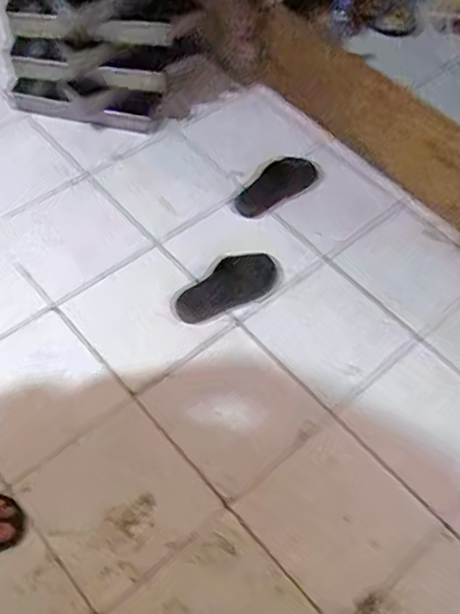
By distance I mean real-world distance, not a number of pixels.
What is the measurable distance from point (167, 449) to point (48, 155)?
3.272 feet

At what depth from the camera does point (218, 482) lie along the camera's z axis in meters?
1.142

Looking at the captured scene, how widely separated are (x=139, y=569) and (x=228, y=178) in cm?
103.4

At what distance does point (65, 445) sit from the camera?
1.167m

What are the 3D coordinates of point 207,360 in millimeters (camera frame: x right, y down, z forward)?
(-51, 123, 1338)

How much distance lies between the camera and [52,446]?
1.168 m

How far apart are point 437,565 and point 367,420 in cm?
29.8

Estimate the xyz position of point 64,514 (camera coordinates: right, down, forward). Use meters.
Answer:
(-0.312, 0.391, 1.067)

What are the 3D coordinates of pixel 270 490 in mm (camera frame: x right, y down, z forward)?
(81, 362, 1132)

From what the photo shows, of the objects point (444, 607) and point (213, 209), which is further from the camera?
point (213, 209)

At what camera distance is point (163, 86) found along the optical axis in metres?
1.693

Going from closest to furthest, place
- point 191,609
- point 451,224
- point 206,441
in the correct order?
point 191,609
point 206,441
point 451,224

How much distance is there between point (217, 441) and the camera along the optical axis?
47.57 inches

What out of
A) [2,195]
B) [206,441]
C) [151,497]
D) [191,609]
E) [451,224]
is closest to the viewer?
[191,609]

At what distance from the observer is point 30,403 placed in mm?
1226

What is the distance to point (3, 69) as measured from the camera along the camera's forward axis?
69.41 inches

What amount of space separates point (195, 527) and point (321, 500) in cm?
25.0

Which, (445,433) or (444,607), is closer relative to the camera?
(444,607)

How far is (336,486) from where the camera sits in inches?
44.44

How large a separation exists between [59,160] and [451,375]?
1.205 meters

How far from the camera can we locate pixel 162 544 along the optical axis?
1.041 m

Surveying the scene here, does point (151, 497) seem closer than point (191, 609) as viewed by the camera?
No

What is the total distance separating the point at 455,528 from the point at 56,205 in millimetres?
1281
